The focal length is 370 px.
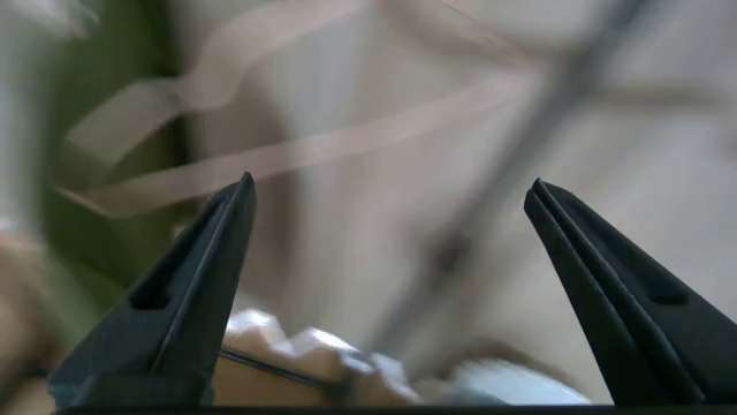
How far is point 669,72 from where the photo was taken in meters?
0.446

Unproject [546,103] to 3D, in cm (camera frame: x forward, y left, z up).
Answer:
(50.3, -24.3, 14.6)

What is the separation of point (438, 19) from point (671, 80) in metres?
0.297

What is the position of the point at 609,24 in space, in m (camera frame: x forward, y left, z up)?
(0.416, -0.274, 0.210)

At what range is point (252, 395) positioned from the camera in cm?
102.5

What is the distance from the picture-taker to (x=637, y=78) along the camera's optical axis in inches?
18.01

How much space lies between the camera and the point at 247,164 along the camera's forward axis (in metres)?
0.661

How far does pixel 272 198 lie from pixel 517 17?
504mm

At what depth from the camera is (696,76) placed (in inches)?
17.53

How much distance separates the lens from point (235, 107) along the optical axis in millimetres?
577

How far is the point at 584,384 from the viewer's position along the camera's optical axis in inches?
33.93

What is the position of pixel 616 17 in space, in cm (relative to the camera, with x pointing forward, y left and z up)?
(40.9, -27.7, 21.4)

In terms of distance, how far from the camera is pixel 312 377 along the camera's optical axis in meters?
1.097

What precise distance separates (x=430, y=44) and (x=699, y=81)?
0.330 m

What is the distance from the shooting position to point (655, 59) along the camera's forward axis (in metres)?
0.436

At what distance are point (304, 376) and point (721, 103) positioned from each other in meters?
1.081

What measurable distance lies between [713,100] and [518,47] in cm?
25.8

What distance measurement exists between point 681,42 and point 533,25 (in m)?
0.163
